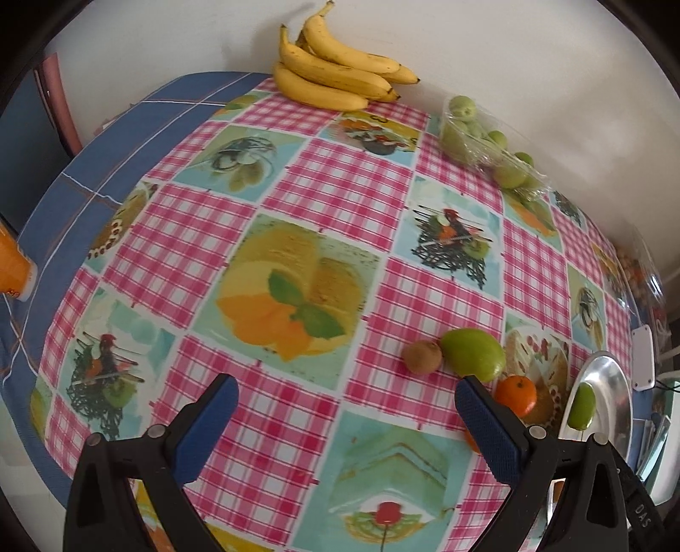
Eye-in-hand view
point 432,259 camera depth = 0.224m
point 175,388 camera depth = 0.150m
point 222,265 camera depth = 0.191m
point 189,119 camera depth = 0.264m
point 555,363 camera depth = 0.205m
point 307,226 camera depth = 0.215m
